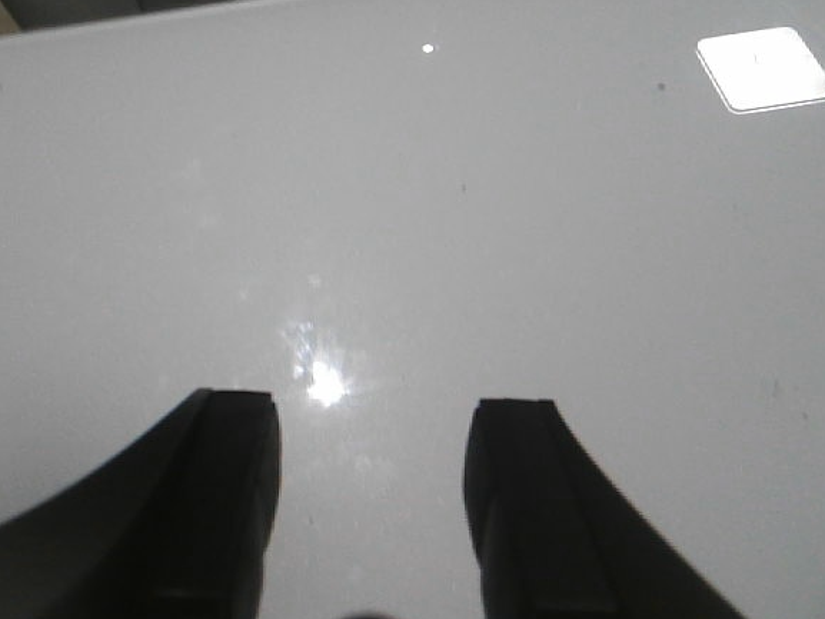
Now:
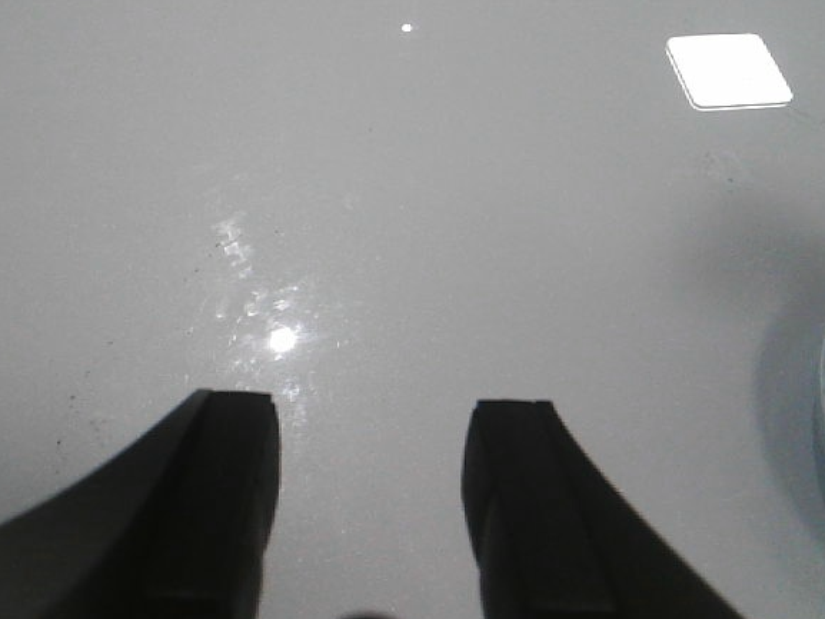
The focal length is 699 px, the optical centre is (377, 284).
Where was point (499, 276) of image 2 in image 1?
hidden
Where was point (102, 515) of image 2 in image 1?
on the gripper
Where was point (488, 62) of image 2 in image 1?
[519, 272]
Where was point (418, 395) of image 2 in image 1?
out of view
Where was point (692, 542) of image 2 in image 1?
out of view
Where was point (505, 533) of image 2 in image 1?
on the gripper
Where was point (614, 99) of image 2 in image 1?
[663, 312]
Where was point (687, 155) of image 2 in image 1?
[753, 384]
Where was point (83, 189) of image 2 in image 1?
hidden
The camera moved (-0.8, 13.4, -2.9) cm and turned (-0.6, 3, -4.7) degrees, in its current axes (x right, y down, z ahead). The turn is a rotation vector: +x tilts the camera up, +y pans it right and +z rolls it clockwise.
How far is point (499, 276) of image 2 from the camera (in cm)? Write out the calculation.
In image 1: hidden, so can't triangulate
Estimated depth ≈ 34.8 cm
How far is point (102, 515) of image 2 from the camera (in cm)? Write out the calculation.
In image 1: it moves with the camera, so can't triangulate
Estimated depth ≈ 7.7 cm
